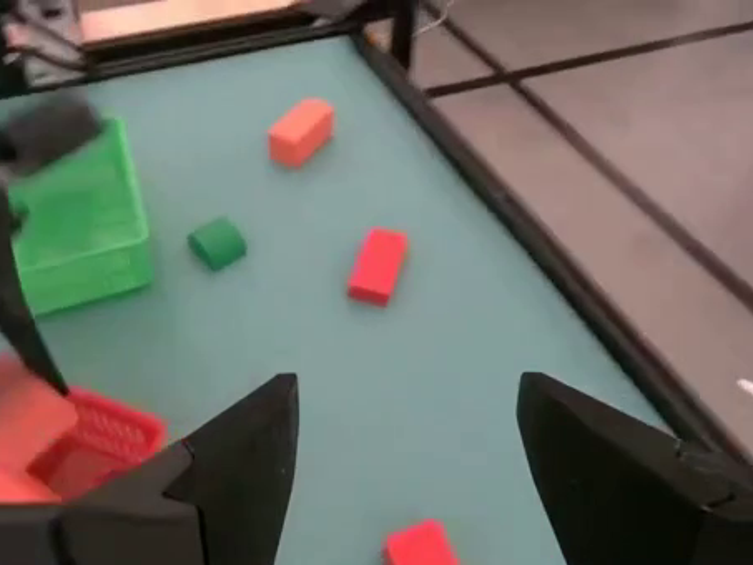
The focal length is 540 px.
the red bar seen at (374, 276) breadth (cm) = 3
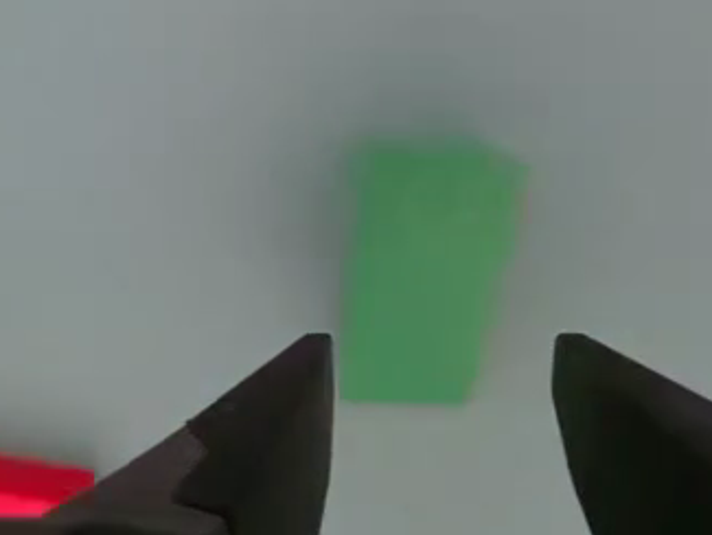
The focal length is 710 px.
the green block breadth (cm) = 3
